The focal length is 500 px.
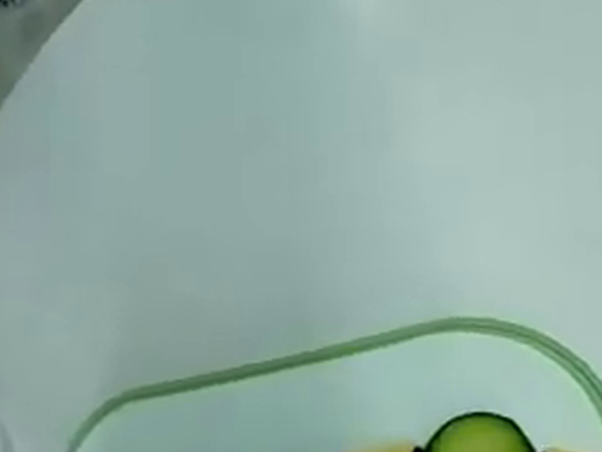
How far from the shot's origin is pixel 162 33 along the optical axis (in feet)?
1.385

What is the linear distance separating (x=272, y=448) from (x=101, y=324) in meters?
0.106

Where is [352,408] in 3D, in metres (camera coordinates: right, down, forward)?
(0.014, 0.058, 0.150)

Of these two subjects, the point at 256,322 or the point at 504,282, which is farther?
the point at 256,322

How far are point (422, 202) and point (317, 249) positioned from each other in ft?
0.161

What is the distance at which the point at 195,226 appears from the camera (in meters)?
0.235

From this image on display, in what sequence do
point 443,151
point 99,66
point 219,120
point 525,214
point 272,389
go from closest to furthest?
point 272,389 < point 525,214 < point 443,151 < point 219,120 < point 99,66

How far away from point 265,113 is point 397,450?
217mm

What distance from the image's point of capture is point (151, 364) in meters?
0.190

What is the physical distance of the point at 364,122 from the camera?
253 millimetres

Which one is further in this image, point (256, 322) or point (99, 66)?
point (99, 66)

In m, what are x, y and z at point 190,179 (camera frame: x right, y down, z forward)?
(-0.060, -0.024, 0.261)

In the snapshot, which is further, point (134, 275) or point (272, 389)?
point (134, 275)

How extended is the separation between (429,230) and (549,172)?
0.206 feet

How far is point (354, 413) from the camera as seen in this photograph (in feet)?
0.489

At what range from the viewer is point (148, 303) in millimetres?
212

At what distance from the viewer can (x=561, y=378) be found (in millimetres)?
134

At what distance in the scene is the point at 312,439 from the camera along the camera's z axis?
0.147m

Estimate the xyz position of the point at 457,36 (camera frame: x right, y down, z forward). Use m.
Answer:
(0.097, -0.125, 0.296)

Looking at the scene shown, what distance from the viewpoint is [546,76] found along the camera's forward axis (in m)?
0.246

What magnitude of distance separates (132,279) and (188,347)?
53mm

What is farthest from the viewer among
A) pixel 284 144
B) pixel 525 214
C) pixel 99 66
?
pixel 99 66

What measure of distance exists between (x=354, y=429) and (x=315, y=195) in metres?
0.112
